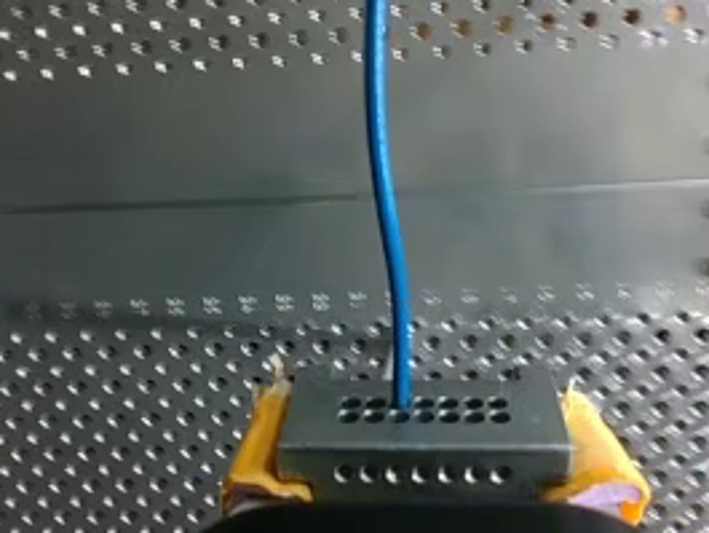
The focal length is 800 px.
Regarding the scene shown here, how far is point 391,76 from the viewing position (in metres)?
0.403

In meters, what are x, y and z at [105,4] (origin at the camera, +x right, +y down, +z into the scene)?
(-0.123, -0.130, 0.419)

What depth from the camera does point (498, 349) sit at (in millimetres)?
423

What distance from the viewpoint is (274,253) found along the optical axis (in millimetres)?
430

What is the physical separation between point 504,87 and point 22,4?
24.3cm

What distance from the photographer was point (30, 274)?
0.452 metres

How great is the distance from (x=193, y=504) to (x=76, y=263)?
15.1 centimetres

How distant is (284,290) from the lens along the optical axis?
433mm

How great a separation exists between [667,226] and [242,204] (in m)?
0.218

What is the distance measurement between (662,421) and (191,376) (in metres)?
0.257

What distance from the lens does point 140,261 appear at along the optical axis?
1.449 ft

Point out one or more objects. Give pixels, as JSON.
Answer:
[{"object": "blue cable", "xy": [381, 159]}, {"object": "connector", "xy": [424, 435]}]

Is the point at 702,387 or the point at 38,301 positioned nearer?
the point at 702,387

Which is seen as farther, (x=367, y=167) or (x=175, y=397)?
(x=175, y=397)

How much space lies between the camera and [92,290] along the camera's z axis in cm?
44.9

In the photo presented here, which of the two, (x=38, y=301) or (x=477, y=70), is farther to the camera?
(x=38, y=301)

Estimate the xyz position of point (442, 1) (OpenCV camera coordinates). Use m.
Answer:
(0.043, -0.127, 0.392)

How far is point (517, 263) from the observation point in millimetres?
413
